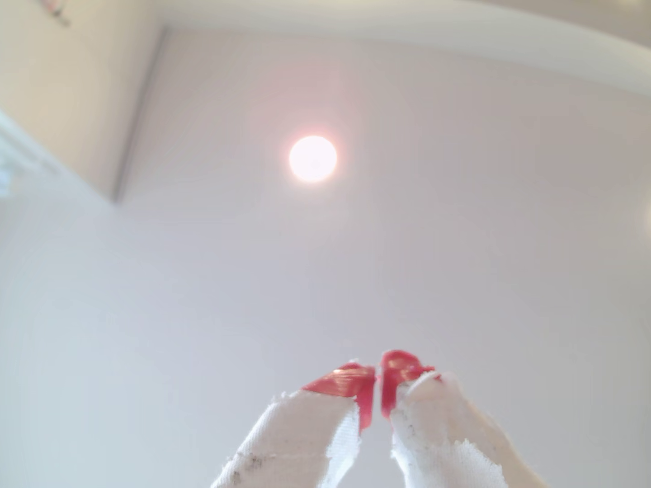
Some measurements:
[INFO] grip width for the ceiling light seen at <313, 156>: 6.5 cm
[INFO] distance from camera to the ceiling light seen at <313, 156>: 76.8 cm
